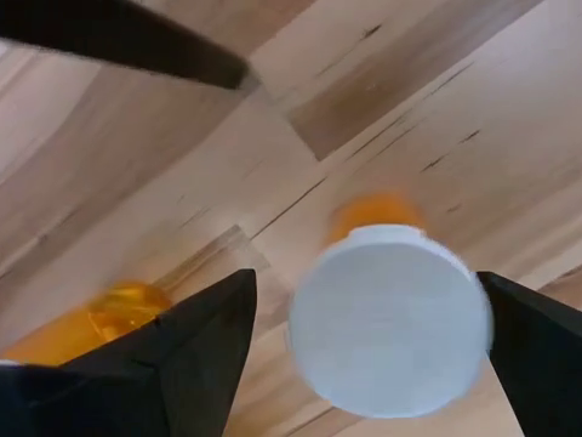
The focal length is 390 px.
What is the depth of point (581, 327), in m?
0.071
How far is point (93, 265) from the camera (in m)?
0.168
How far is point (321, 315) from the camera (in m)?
0.091
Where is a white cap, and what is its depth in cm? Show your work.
Position in the image: (386, 318)
Edges: (312, 269), (480, 368)
Apparent span = sqrt((480 - 312)^2 + (368 - 269)^2) = 195 px
True span ≈ 4.6 cm
Distance = focal length * true span / apparent span = 390 * 4.6 / 195 = 9.2 cm
